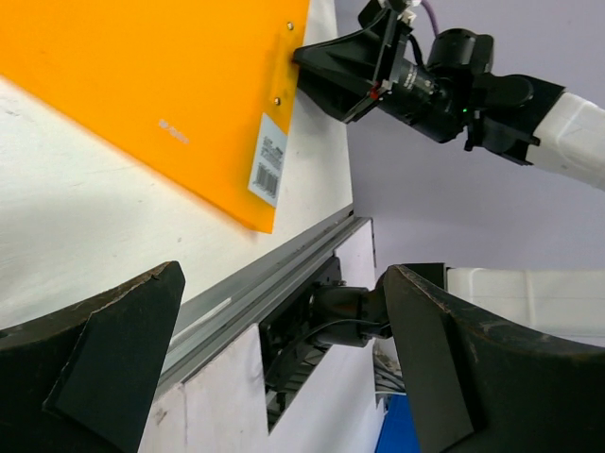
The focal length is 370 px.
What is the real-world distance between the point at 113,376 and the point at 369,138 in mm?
572

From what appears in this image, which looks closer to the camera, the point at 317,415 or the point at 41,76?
the point at 41,76

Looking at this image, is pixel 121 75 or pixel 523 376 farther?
pixel 121 75

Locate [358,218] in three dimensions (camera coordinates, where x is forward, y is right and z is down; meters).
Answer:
(0.649, 0.111, -0.020)

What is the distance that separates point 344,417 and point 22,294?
49.1 centimetres

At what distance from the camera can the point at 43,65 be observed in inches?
6.34

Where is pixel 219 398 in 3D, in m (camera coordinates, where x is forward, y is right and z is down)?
(0.266, -0.054, 0.122)

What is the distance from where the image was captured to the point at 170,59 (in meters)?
0.229

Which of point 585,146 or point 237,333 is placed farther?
point 585,146

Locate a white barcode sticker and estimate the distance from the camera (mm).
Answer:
(267,168), 326 mm

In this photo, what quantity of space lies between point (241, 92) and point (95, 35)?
0.419 ft

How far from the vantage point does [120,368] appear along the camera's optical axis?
10.0cm

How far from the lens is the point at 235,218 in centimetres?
29.1

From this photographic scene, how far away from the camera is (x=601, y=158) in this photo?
0.320 metres

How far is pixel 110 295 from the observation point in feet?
0.342

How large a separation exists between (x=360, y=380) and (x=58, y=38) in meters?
0.592

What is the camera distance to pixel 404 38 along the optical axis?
1.122ft

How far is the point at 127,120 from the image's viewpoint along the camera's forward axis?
0.200 m
